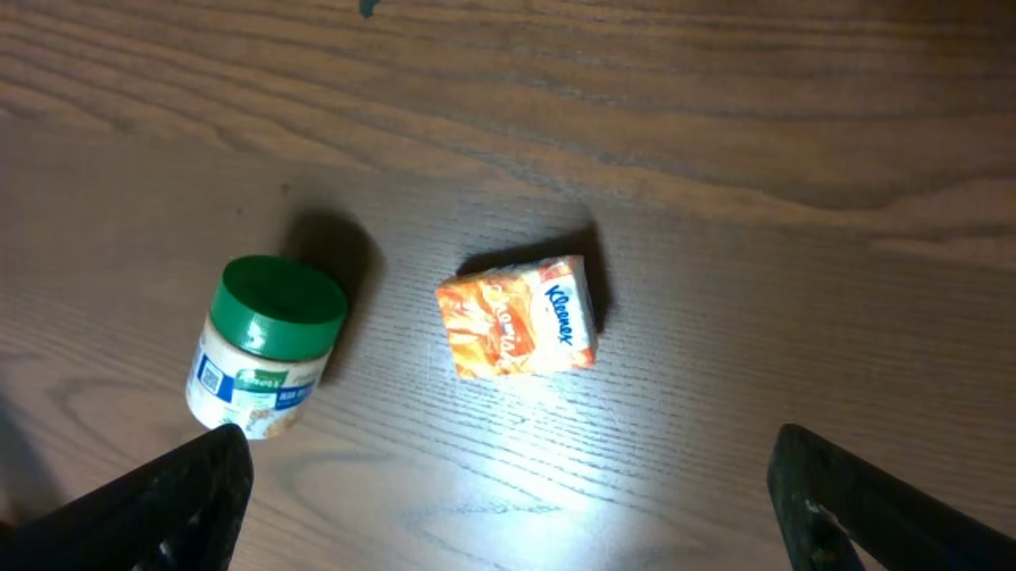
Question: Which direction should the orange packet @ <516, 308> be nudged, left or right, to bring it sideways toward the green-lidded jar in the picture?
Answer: left

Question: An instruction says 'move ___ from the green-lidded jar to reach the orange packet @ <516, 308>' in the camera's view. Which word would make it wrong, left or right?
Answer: left

